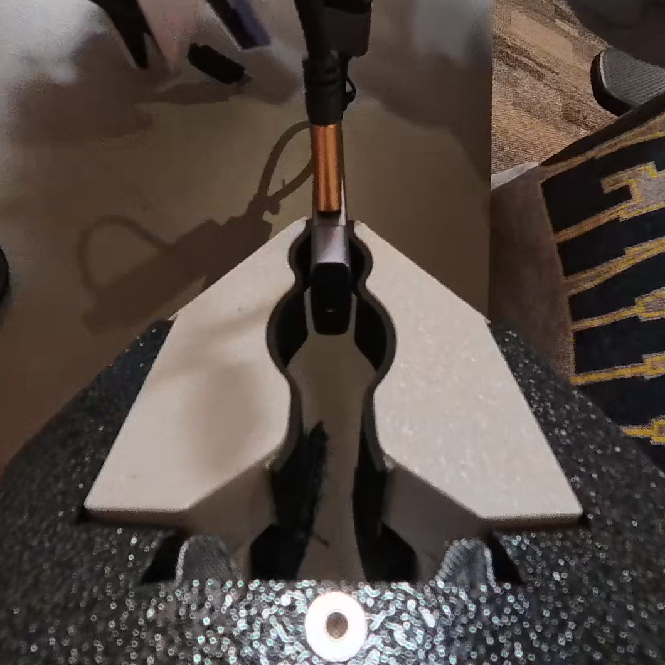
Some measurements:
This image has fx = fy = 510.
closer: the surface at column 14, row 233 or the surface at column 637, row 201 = the surface at column 14, row 233
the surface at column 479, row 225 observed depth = 10.1 inches
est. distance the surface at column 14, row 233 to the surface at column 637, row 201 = 9.3 inches
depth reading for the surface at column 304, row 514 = 7.0 inches
